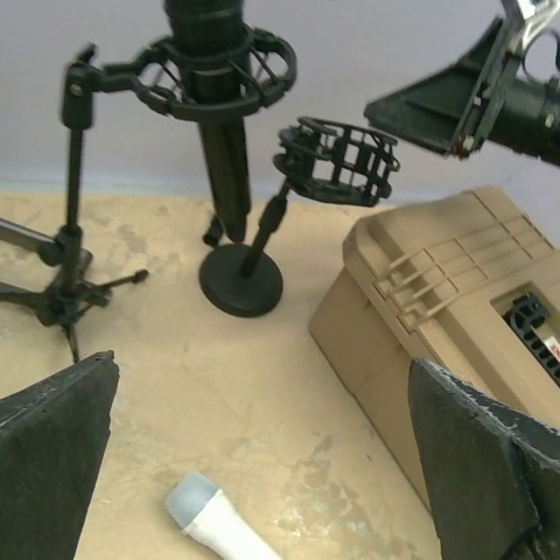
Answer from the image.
In the gripper's forward direction, the gap from the tips to the tripod stand at 70,296 measures 22 cm.
To line the gripper up with the tripod stand at 70,296, it needs to move 20 cm left.
